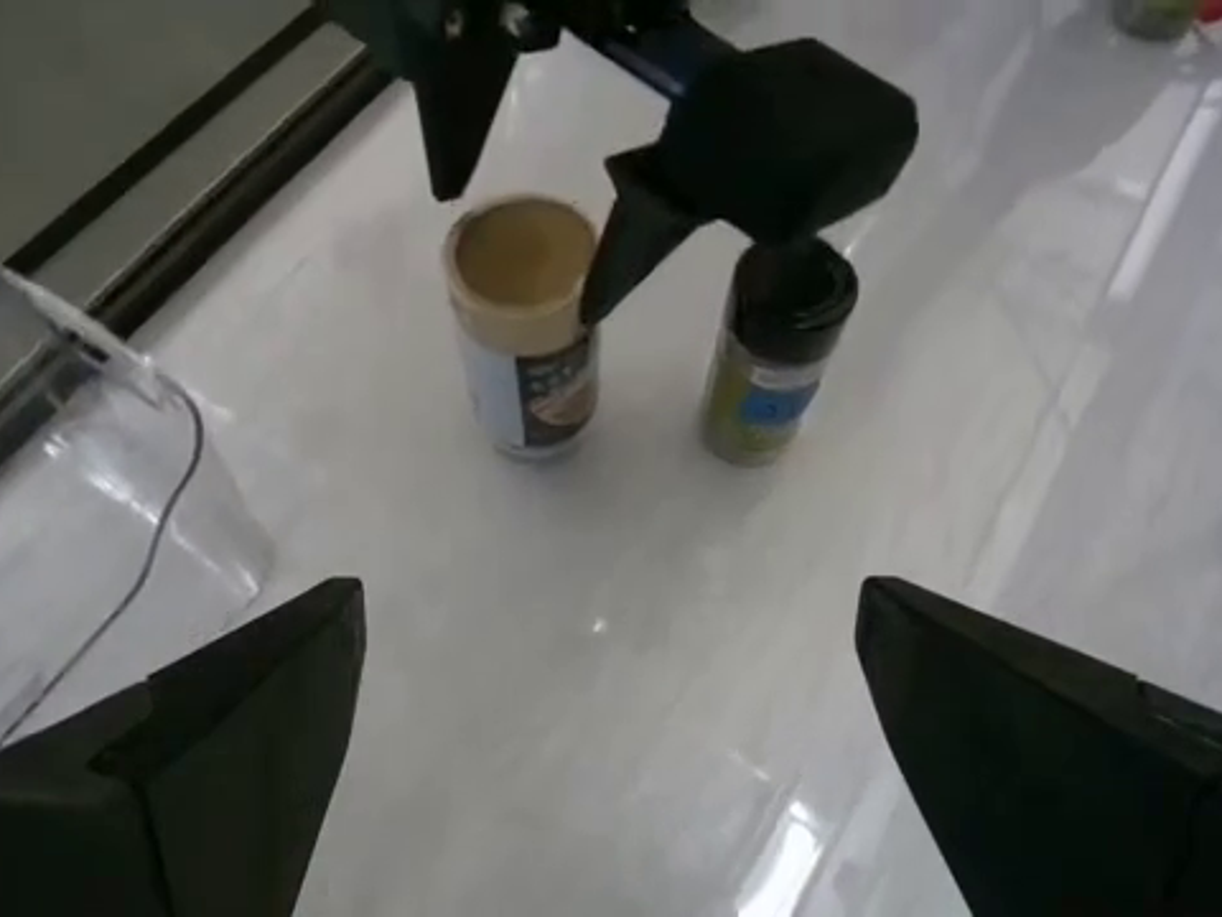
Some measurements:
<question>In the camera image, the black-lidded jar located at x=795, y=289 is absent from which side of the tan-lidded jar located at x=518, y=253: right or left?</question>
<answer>left</answer>
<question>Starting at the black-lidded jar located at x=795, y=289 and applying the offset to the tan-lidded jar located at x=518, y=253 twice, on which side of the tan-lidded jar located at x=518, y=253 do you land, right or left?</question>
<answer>left</answer>
